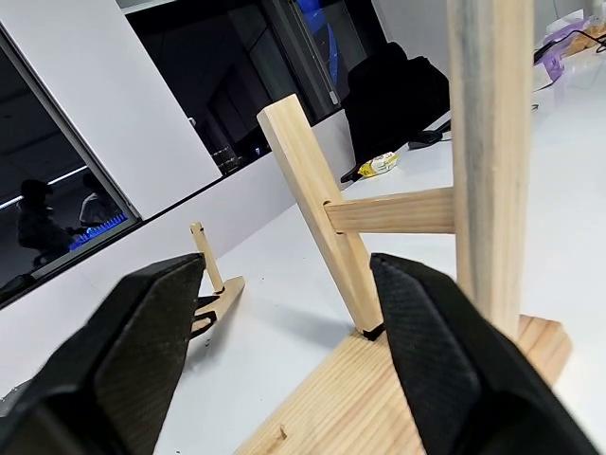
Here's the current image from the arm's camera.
From this vantage point, how far off is point <591, 264>?
[a] 23.6 centimeters
[b] 38.5 centimeters
[c] 8.9 centimeters
[d] 14.5 centimeters
Answer: a
From point <452, 49>, how far is point <157, 381>?
[a] 22.6 centimeters
[b] 11.0 centimeters
[c] 7.7 centimeters
[d] 15.8 centimeters
Answer: d
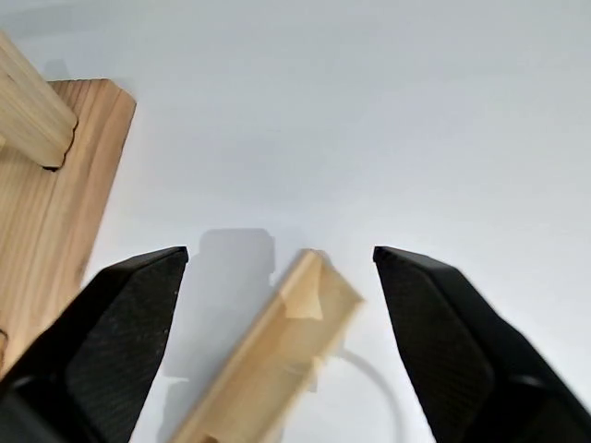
From this vantage point, how far off is point <573, 340>?
[a] 12.8 centimeters
[b] 21.3 centimeters
[c] 35.5 centimeters
[d] 7.7 centimeters
Answer: a
From point <319, 181>, how far is point <465, 301>?
[a] 20.0 centimeters
[b] 12.2 centimeters
Answer: b
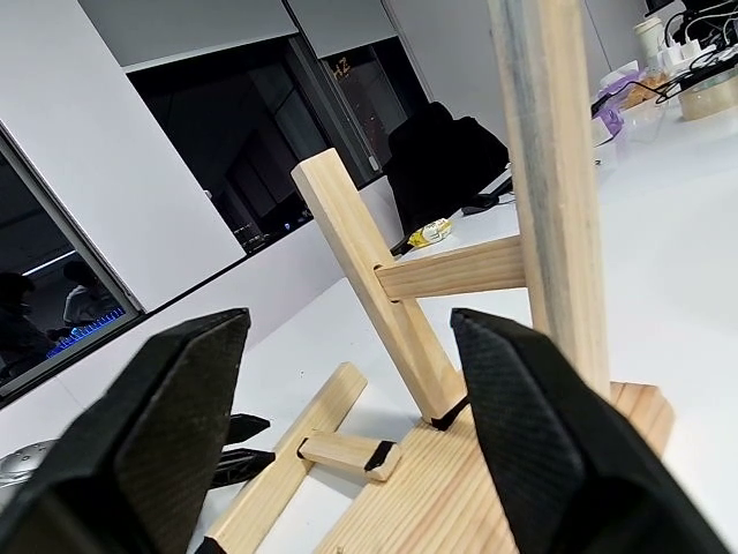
From this vantage point, how far off is point <713, 398>?
[a] 29.0 centimeters
[b] 43.0 centimeters
[c] 19.6 centimeters
[d] 63.8 centimeters
Answer: c
From point <519, 329>, how far is point <713, 398>?
[a] 20.9 centimeters
[b] 5.0 centimeters
[c] 8.0 centimeters
[d] 13.0 centimeters
Answer: a
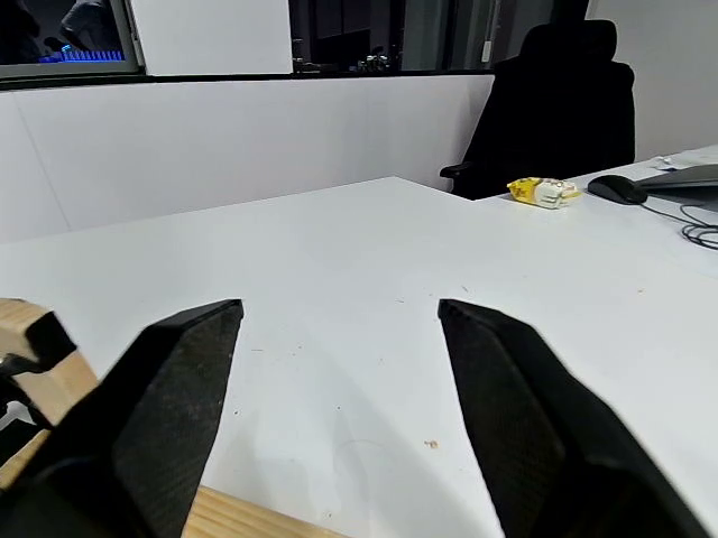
From this vantage point, how far off is point <340, 346>?
[a] 98.8 centimeters
[b] 55.1 centimeters
[c] 30.7 centimeters
Answer: c
From point <183, 478>, how far is point <671, 200>?
[a] 87.6 centimeters
[b] 164.3 centimeters
Answer: a
